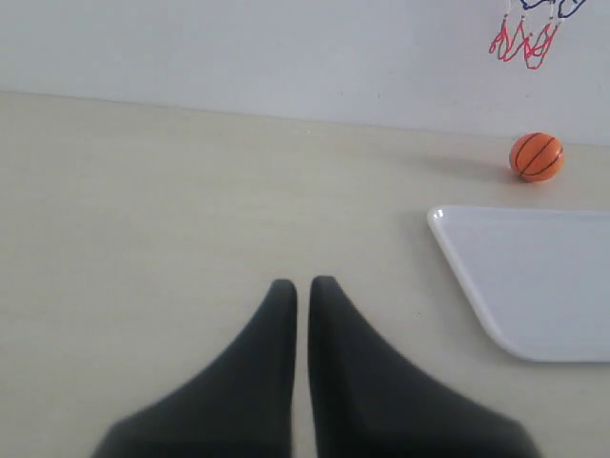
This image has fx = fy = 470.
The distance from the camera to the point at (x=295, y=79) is 0.67 meters.
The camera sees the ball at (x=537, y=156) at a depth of 0.58 meters.
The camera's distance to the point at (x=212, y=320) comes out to 0.36 meters.
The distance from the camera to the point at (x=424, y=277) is 0.42 meters.
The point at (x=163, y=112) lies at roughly 0.68 meters from the camera.
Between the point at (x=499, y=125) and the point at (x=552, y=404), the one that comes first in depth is the point at (x=552, y=404).
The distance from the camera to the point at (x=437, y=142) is 0.69 meters.
